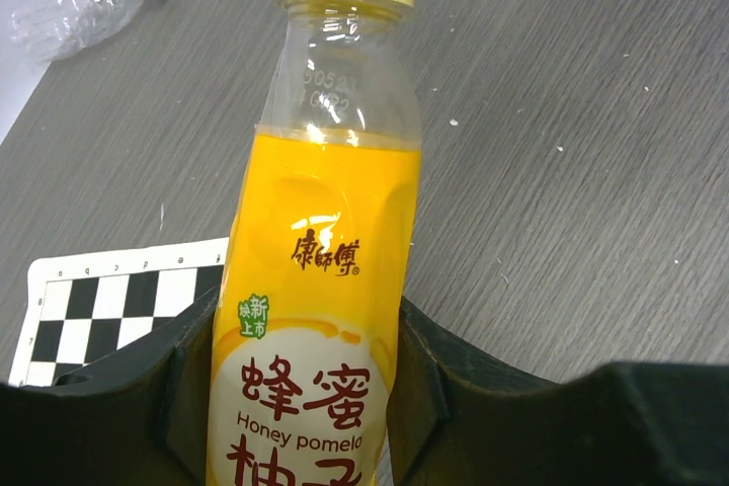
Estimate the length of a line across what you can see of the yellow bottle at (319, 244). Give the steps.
Actual size ~ 4.0 cm
Edges: (231, 233), (408, 255)
Size in the image = sqrt((408 - 231)**2 + (255 - 233)**2) = 178 px
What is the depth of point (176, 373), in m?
0.087
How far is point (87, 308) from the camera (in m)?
0.376
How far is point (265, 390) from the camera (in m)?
0.092
